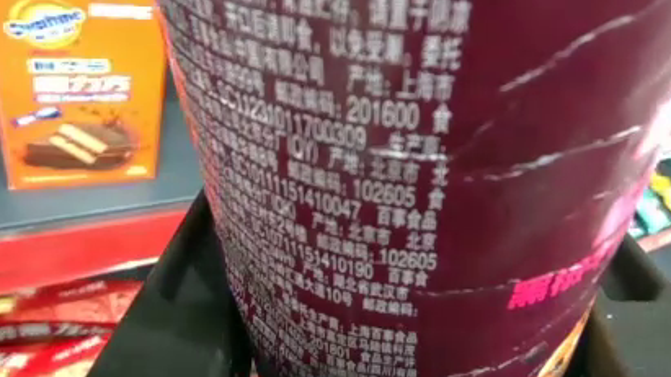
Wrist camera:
The camera is separated from pixel [361, 49] by 0.04 meters.
In this photo, of pixel [271, 359] and pixel [25, 67], the more distant one is pixel [25, 67].
Depth-wise, the orange boxes at pixel [62, 57] exceeds pixel [503, 319] by 0.26 meters.
